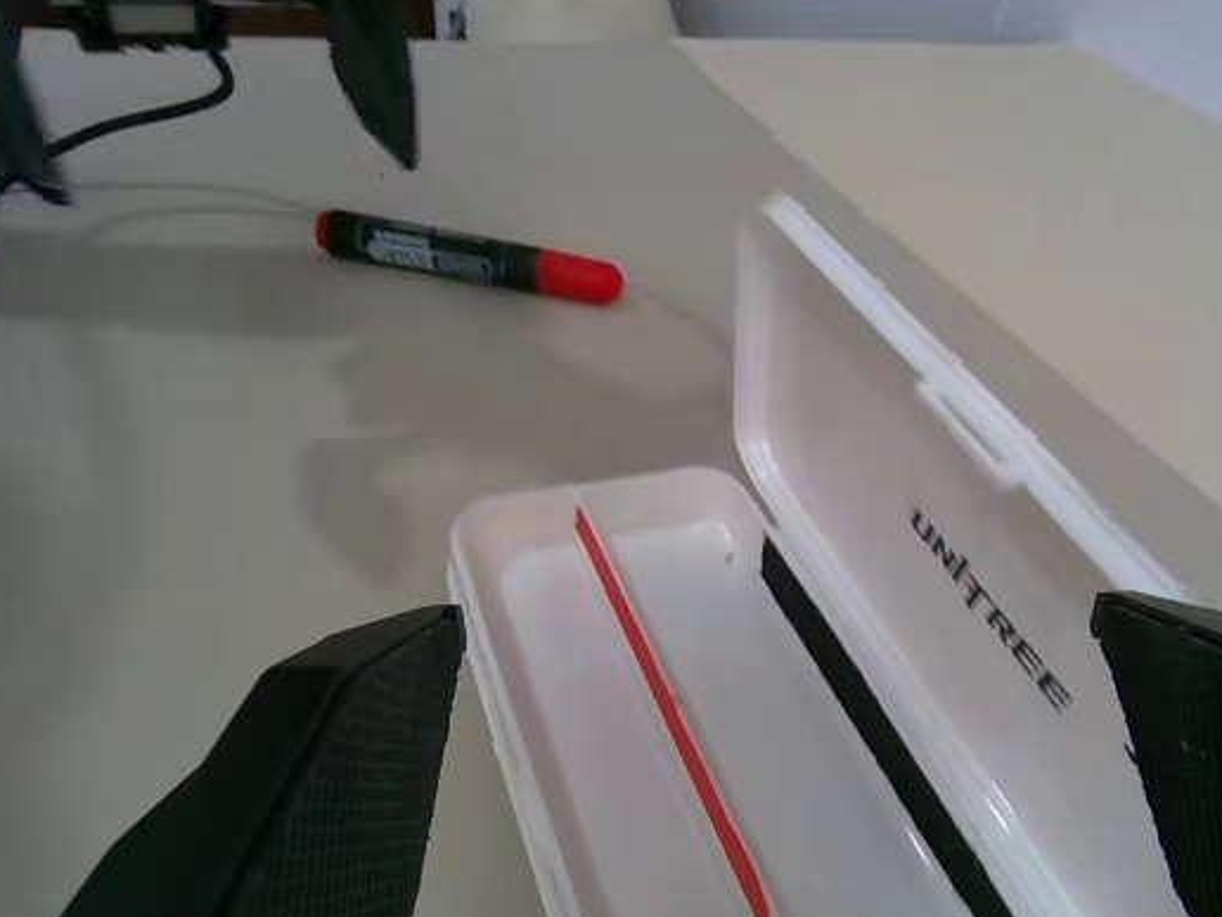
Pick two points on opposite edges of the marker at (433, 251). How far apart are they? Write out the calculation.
Real size ≈ 12.4 cm
Edge pixels: (318, 230), (621, 287)
Apparent size = √((621 - 318)² + (287 - 230)²) = 308 px
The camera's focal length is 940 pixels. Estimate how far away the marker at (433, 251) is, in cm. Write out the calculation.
Distance from the camera = focal length · real size / apparent size = 940 · 12.4 / 308 = 37.8 cm
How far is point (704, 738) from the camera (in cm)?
22.8
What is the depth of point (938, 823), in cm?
21.8
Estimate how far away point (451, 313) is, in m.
0.360
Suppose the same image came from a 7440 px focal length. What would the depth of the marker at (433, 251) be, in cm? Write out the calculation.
Distance from the camera = focal length · real size / apparent size = 7440 · 12.4 / 308 = 299.5 cm
